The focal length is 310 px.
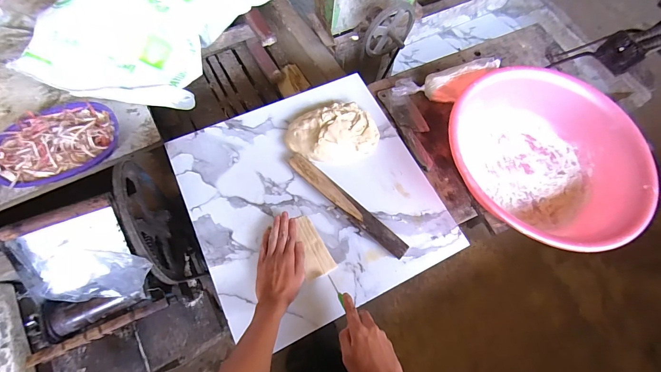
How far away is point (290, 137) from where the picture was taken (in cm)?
70.3

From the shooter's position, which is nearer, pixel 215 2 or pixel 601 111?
pixel 601 111

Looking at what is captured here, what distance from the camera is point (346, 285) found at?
0.61 meters

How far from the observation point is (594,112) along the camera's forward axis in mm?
741

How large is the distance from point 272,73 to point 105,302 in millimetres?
921

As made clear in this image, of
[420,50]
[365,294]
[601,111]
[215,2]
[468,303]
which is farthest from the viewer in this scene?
[420,50]

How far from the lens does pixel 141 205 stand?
23.85 inches

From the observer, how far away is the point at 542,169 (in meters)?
0.76

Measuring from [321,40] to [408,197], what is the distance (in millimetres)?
705

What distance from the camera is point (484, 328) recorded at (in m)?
1.46

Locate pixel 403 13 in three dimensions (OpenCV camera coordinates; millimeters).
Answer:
(240, -568, 1033)

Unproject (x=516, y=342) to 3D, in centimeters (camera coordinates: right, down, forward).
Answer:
(87.1, 73.1, 147.0)

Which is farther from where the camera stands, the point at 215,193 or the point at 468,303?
the point at 468,303

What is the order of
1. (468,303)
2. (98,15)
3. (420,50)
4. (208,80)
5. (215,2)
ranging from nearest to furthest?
(98,15) → (215,2) → (208,80) → (468,303) → (420,50)

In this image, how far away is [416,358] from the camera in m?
1.35

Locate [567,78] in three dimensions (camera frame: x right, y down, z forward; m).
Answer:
(0.576, -0.260, 0.763)

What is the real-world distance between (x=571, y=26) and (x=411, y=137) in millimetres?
1980

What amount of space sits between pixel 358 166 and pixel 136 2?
807 mm

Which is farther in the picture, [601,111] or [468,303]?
[468,303]

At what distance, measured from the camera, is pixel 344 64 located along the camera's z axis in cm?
115.1

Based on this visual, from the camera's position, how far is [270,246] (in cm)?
59.9

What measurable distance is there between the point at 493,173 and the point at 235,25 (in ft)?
3.26

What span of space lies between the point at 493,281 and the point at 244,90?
4.725 ft
